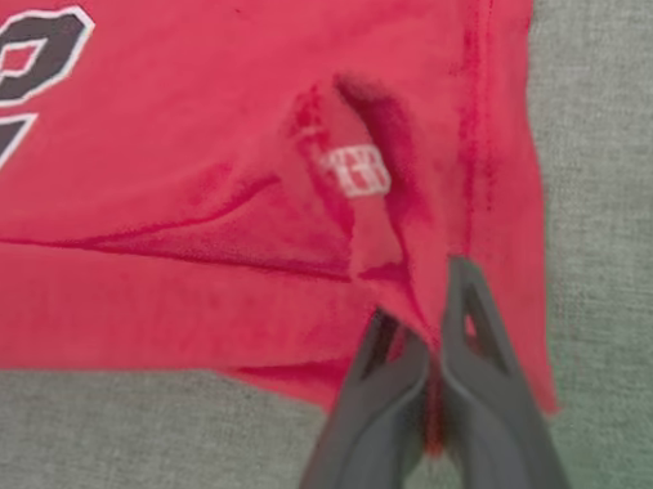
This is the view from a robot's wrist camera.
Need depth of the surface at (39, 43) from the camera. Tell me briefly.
The surface at (39, 43) sits about 20.2 centimetres away.
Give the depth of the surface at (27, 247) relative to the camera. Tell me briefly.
Around 15.6 centimetres.
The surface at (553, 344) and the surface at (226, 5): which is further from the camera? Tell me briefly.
The surface at (226, 5), it's more distant.
